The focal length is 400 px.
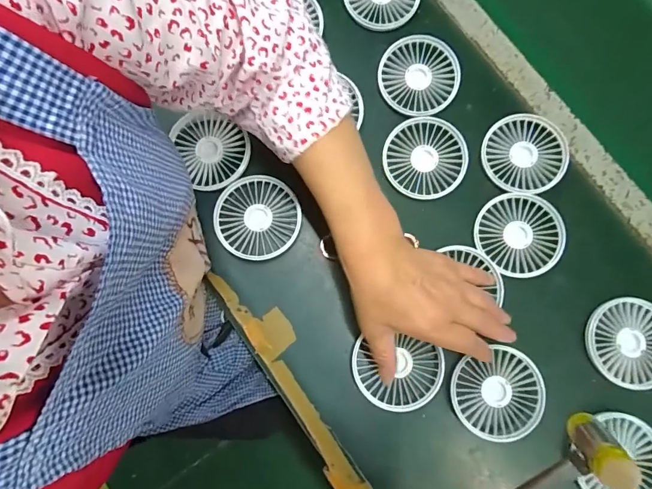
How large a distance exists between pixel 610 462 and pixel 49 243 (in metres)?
0.339

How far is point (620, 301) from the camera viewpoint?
412mm

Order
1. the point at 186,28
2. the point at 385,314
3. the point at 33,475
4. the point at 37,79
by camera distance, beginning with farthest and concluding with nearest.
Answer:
the point at 385,314 > the point at 186,28 > the point at 33,475 > the point at 37,79

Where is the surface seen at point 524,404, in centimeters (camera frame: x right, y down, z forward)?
(19.3, 15.5, 39.3)

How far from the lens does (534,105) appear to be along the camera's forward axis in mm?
458

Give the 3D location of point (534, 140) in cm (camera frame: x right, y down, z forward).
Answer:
(22.9, -11.4, 44.3)

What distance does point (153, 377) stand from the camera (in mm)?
293

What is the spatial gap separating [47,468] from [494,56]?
54.7 cm

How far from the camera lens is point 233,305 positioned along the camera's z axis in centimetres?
41.7

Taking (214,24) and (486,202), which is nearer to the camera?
(214,24)

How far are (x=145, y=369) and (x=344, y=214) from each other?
0.619ft

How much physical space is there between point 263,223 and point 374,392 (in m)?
0.204

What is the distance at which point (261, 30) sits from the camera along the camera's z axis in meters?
0.280

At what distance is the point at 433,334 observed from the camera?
1.104 feet

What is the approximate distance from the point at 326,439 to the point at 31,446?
260 mm

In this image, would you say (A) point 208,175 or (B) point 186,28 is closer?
(B) point 186,28

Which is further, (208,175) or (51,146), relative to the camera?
(208,175)

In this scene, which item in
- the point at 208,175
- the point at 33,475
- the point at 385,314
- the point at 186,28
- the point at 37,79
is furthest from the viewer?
the point at 208,175

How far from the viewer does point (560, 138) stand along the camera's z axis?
0.439m

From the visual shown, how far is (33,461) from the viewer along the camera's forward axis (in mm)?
204

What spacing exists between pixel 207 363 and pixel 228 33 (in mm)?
323

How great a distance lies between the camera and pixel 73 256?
7.78 inches

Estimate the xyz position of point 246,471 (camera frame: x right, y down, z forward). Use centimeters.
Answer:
(-23.0, 65.7, 117.1)
